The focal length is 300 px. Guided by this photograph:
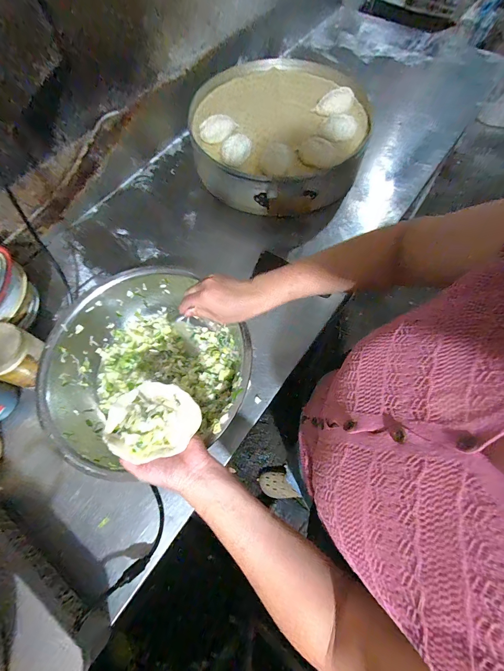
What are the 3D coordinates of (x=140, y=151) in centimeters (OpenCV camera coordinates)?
(-32.6, -54.0, 86.7)

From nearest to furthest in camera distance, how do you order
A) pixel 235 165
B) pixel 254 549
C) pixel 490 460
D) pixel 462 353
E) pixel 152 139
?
1. pixel 490 460
2. pixel 462 353
3. pixel 254 549
4. pixel 235 165
5. pixel 152 139

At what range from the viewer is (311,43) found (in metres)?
1.16

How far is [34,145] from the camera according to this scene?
2.135 ft

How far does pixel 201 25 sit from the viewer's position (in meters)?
0.89

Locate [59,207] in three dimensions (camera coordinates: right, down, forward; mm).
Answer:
(-488, -326, 750)

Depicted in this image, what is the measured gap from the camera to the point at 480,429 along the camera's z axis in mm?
199

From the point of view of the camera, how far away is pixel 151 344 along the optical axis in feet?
2.11

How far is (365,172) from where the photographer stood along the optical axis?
847 millimetres

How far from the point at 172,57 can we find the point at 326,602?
119.6 centimetres

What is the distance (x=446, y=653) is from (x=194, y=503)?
10.89 inches

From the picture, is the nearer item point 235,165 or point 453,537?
point 453,537

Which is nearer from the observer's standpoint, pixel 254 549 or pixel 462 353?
pixel 462 353

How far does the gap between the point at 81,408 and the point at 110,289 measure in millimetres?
238

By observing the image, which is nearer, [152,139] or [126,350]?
[126,350]

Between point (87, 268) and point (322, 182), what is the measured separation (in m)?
0.64

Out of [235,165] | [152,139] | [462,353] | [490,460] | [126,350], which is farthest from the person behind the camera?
[152,139]

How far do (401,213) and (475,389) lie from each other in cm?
77.1

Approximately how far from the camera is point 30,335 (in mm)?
586

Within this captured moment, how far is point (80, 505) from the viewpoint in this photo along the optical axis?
1.770 feet

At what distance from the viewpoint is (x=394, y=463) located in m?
0.23

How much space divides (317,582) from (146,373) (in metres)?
0.46

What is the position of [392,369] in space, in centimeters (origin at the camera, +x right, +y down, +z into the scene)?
(12.9, 3.1, 27.2)
